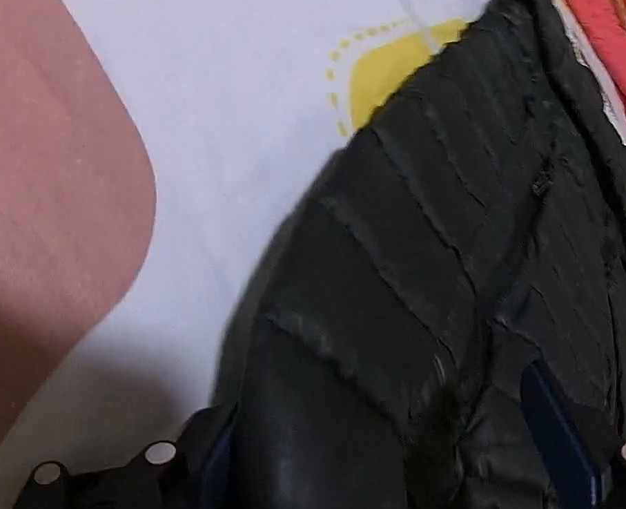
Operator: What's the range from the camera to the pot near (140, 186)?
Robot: I don't see the pot anywhere in the frame.
Operator: I wonder if the surface at (625, 96) is further away from the camera than the bed near (182, 45).
Robot: yes
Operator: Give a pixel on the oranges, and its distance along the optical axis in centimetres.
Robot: I can't find the oranges in this picture.
